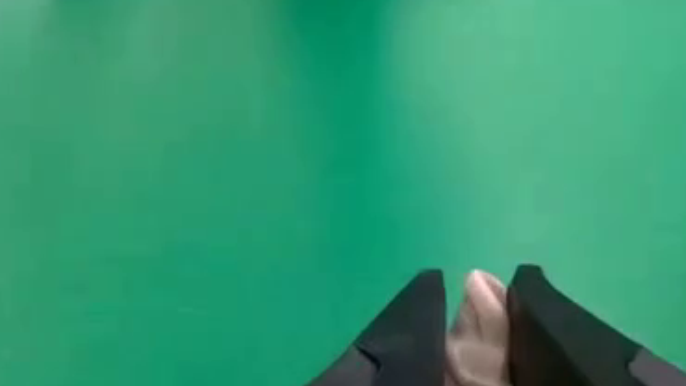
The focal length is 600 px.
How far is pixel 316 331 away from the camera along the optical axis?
0.251 m

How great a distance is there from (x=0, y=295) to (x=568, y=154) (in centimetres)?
25.9

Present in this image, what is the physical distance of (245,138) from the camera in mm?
298

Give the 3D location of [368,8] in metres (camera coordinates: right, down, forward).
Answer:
(0.014, -0.100, 0.327)

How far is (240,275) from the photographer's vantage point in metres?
0.265

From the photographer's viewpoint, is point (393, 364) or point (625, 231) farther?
point (625, 231)

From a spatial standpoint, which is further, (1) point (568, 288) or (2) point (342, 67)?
(2) point (342, 67)

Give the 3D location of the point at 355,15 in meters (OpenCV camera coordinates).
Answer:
(0.007, -0.095, 0.326)

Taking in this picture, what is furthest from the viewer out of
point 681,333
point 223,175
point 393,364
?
point 223,175

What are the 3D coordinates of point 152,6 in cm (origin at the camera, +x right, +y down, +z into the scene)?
(-10.2, -10.1, 34.1)

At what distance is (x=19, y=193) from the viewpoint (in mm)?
295

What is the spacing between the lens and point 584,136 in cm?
28.2

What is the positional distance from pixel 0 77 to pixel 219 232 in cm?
15.1

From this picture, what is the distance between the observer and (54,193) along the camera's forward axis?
0.961 feet

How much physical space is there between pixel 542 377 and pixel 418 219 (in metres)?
0.190

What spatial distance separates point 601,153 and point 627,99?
3.6 cm

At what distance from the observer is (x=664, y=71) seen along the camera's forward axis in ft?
0.964

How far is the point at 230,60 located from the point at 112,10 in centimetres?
7.7

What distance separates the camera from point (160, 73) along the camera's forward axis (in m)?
0.320

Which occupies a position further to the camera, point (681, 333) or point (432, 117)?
point (432, 117)

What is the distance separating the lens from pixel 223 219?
279 mm

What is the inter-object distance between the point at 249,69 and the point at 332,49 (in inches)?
1.73

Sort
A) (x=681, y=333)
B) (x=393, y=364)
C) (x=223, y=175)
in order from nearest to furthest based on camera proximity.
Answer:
(x=393, y=364), (x=681, y=333), (x=223, y=175)
